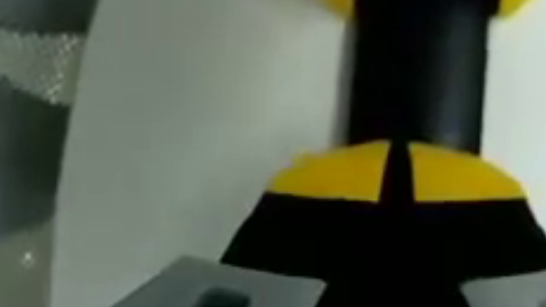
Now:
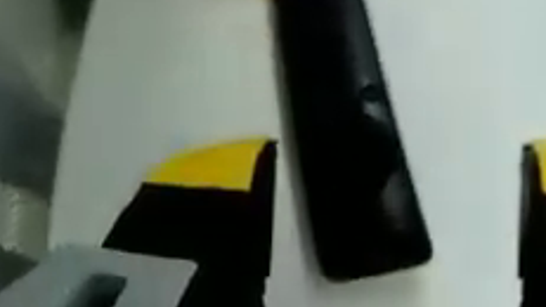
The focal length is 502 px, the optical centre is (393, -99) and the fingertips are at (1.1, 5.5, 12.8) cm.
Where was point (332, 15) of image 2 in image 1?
[425, 68]
